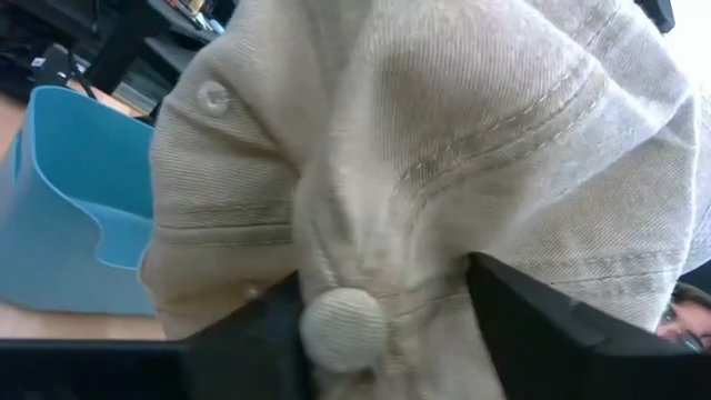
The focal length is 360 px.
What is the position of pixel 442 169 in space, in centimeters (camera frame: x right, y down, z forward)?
(2.0, -0.8, 8.6)

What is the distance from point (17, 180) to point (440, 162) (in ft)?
1.038

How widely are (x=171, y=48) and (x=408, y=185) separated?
123.4cm

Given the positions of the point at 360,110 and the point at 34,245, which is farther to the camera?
the point at 34,245

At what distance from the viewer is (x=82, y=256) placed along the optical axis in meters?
0.268

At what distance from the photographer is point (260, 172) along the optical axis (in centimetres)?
9.8

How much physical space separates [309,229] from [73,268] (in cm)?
28.9

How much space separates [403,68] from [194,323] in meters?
0.098

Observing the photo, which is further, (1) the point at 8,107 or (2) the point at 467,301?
(1) the point at 8,107

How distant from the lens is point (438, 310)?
3.56 inches

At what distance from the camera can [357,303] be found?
0.243 ft

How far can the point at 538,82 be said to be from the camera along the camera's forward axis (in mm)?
82

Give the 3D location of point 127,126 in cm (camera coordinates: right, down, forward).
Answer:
(-27.1, -9.1, 41.7)

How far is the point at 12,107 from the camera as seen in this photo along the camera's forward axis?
45.2 centimetres

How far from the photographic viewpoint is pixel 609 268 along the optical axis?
0.345 feet

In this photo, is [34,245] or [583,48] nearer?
[583,48]

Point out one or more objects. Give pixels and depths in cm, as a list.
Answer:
- top button (341,329): 7.3 cm

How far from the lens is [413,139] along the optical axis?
0.085 m
